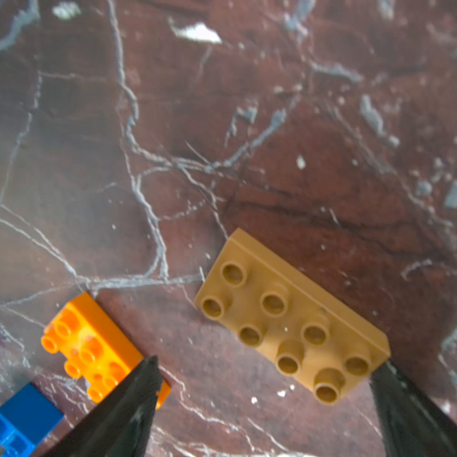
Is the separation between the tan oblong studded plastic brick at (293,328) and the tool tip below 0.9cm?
nope

